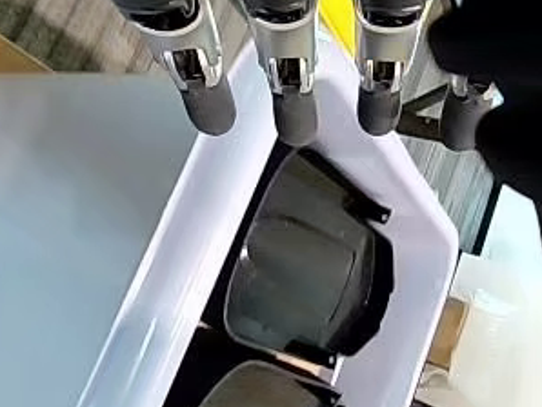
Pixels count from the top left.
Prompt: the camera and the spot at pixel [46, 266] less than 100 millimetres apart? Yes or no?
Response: no

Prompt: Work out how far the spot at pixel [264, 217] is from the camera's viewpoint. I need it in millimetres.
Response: That's 350 millimetres.

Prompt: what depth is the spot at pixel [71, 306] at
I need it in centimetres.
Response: Looks like 23.7 centimetres.

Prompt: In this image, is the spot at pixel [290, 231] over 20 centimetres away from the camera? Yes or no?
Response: yes

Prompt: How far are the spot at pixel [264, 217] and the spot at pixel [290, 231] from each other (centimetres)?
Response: About 3.1 centimetres apart.

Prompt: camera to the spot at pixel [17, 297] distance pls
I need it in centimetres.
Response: Somewhere near 26.1 centimetres.

